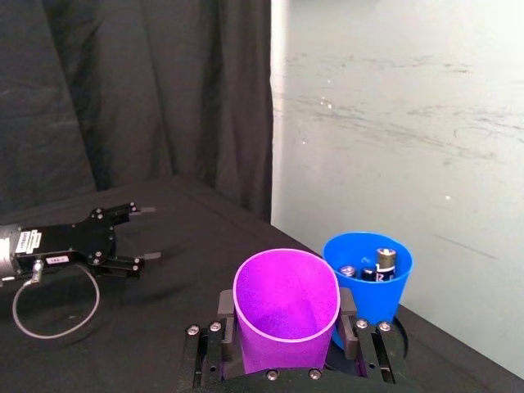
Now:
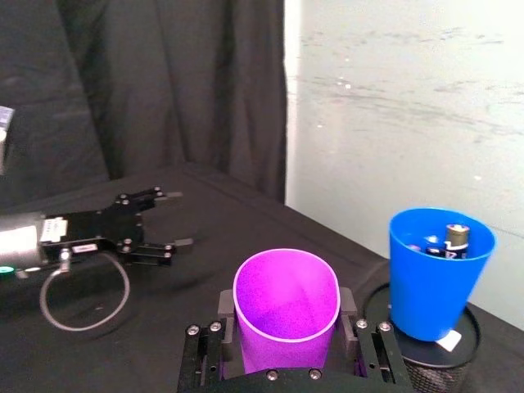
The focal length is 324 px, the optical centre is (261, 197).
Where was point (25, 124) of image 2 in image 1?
[15, 135]
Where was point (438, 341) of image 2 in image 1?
hidden
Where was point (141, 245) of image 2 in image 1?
[111, 258]
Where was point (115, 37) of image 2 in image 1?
[106, 54]
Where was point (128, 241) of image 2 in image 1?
[99, 254]
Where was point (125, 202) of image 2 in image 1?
[100, 216]
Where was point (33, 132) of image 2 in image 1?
[22, 143]
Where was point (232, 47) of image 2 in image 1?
[219, 65]
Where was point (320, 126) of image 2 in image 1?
[304, 143]
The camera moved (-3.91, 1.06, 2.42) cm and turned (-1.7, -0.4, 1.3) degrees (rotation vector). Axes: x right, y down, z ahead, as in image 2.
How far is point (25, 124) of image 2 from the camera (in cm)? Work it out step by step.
In image 1: (15, 135)
Lens distortion: small
Without the rotation = (15, 135) rotated by (1.7, 0.4, -1.3) degrees = (16, 131)
Parallax in x = 16 − 25 = -9 px, too small to triangulate
Depth by eye ≈ 64.6 cm
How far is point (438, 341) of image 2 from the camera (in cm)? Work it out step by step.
In image 1: hidden, so can't triangulate
Depth by eye ≈ 23.3 cm
